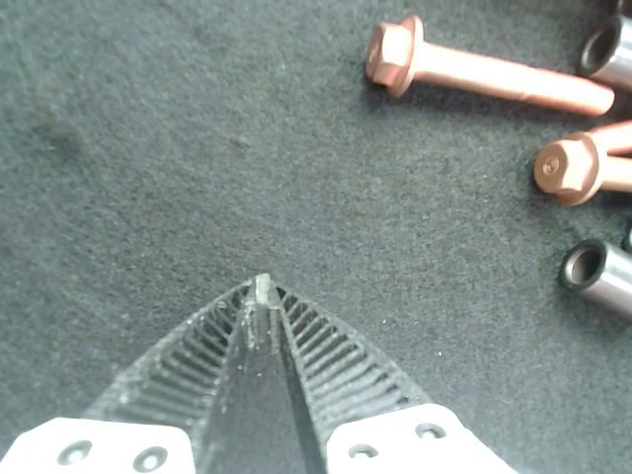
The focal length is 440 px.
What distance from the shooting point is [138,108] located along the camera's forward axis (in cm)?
15.7

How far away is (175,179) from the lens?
0.517 ft

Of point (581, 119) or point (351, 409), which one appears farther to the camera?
point (581, 119)

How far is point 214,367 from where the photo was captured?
9.7 centimetres

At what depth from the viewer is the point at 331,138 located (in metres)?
0.167

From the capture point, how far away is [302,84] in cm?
16.6

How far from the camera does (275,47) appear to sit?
0.541ft

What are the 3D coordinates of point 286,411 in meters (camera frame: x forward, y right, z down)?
(0.160, -0.011, 0.064)

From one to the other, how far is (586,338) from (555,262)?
0.035 metres

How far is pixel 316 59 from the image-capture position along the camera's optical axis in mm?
167

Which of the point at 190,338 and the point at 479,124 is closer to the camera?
the point at 190,338

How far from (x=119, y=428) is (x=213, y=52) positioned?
0.130m

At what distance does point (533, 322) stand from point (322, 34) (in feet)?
0.462

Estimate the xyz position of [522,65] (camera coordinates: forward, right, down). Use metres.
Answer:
(0.168, 0.077, -0.063)

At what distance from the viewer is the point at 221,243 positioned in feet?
0.523

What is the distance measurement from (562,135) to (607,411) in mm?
117

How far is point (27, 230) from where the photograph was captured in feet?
0.492

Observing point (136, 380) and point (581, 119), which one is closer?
point (136, 380)

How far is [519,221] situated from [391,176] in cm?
5.6

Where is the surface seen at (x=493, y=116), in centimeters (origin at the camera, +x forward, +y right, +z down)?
(17.9, 7.0, -4.7)

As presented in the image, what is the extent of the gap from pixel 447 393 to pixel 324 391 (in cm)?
10.2
